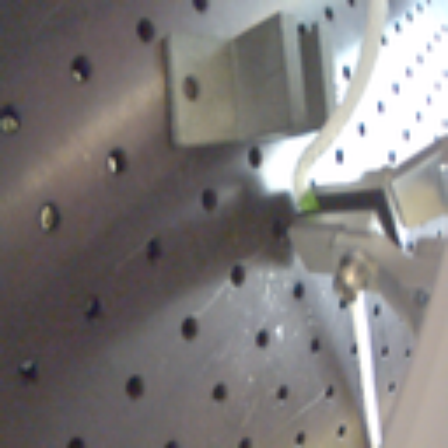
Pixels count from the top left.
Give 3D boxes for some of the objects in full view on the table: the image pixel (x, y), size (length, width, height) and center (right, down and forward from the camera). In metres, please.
gray metal bracket: [271, 82]; [0.052, 0.030, 0.029]; [0.010, -0.036, 0.122] m

